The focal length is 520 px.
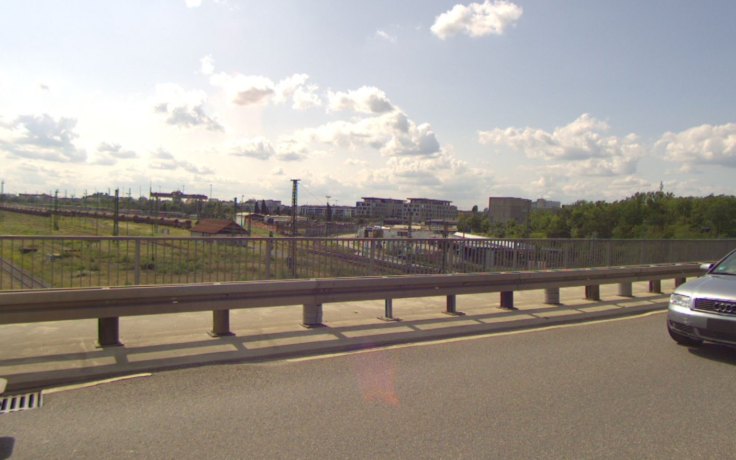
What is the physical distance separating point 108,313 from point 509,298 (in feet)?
23.4

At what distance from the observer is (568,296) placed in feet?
35.4

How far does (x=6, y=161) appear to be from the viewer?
239 cm

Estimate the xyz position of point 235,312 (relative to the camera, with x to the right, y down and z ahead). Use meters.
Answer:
(-1.96, 1.17, 7.46)

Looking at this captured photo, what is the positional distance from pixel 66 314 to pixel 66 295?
19 cm

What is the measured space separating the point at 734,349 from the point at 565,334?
6.48ft

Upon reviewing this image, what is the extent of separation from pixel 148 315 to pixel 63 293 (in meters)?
1.81

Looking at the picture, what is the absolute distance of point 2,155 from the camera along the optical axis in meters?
2.51

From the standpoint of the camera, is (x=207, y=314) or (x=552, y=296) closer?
(x=207, y=314)

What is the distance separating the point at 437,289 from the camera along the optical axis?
812 centimetres

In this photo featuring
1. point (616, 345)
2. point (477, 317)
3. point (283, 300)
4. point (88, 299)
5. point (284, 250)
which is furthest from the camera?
point (284, 250)

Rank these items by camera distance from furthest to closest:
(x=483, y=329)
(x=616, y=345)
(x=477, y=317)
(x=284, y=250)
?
(x=284, y=250)
(x=477, y=317)
(x=483, y=329)
(x=616, y=345)

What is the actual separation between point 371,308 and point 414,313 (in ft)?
2.32

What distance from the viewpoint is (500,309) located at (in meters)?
9.08

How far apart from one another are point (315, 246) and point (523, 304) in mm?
4002

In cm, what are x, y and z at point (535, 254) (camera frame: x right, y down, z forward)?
(453, 64, 1449)

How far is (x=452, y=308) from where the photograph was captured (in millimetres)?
8690

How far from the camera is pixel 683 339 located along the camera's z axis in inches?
303

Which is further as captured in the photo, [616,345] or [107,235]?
[107,235]

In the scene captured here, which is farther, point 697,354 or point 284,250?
point 284,250

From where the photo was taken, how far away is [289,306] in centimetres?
808

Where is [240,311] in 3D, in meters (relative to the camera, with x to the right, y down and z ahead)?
(-1.91, 1.17, 7.55)

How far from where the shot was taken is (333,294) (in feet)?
23.0
